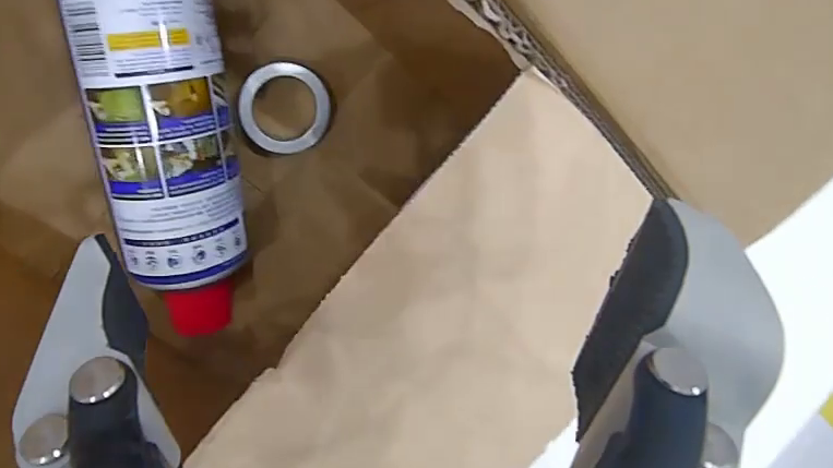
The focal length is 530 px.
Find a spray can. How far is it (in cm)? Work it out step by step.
Position in the image: (153, 109)
Edge pixels: (91, 139), (230, 112)
Apparent size = sqrt((230 - 91)^2 + (139 - 112)^2) = 142 px
Actual size: about 6.2 cm
Depth = focal length * actual size / apparent size = 530 * 6.2 / 142 = 23.1 cm
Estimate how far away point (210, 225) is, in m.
0.253
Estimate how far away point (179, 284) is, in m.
0.256
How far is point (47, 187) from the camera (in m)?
0.278
